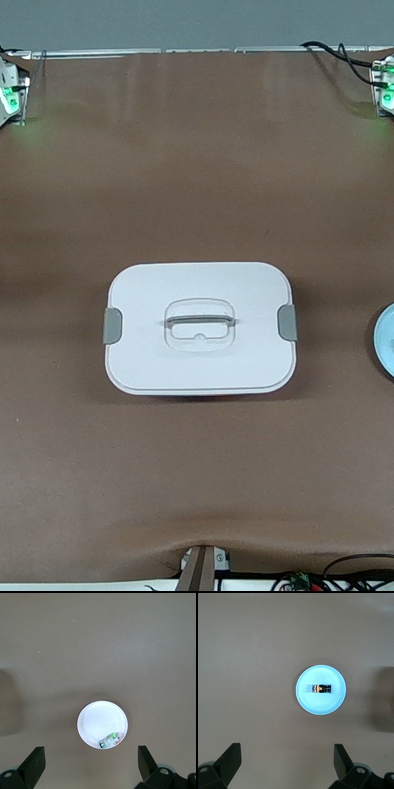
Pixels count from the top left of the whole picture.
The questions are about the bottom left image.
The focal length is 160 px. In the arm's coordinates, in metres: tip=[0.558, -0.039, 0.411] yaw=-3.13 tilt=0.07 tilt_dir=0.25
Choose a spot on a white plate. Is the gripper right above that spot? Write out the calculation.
White plate: pixel (93, 719)
Where the gripper would land: (105, 692)
Gap right in the picture ≈ -0.048 m
Gap up in the picture ≈ -0.100 m
Picture right, in the arm's axes = (cos(yaw), sin(yaw)) = (cos(-3.13), sin(-3.13)) = (-1.000, -0.012)
Picture up, in the arm's axes = (-sin(yaw), cos(yaw)) = (0.012, -1.000)
Move = gap right × picture right + gap up × picture up = -0.048 × (-1.000, -0.012) + (-0.100) × (0.012, -1.000) = (0.047, 0.101) m
Target = tip + move = (0.558, -0.039) + (0.047, 0.101) = (0.605, 0.062) m
Length of the move = √(0.047² + 0.101²) = 0.111 m
Lined up (within 0.02 m)? 0.111 ≥ 0.02, so no
